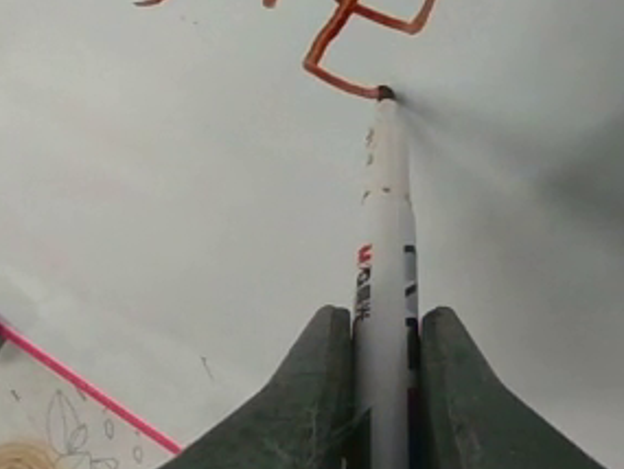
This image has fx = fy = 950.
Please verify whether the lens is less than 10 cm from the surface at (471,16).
No.
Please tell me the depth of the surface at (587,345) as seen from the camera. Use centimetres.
Approx. 19.9 cm.
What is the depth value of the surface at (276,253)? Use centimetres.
Approx. 24.0 cm.
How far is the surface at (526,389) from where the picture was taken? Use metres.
Approx. 0.220 m.
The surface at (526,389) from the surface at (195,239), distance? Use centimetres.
Approx. 9.5 cm.
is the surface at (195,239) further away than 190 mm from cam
Yes.
